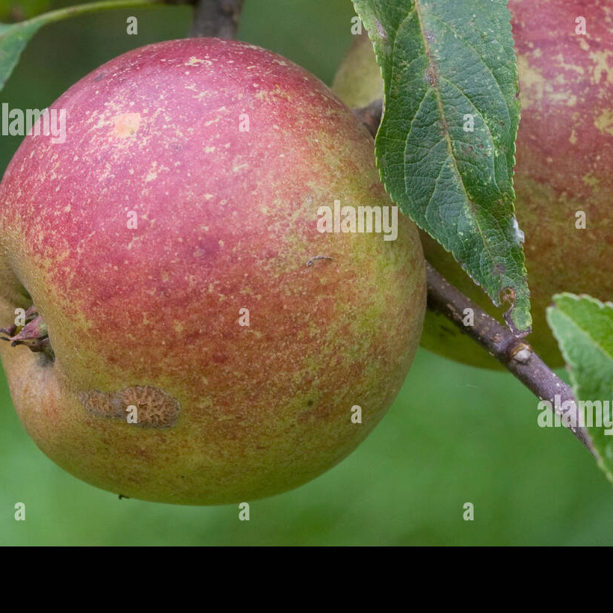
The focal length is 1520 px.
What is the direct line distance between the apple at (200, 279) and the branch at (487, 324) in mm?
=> 47 mm
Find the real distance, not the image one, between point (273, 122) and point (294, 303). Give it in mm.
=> 28 mm
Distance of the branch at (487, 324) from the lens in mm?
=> 238 mm
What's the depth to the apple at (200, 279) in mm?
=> 221 mm
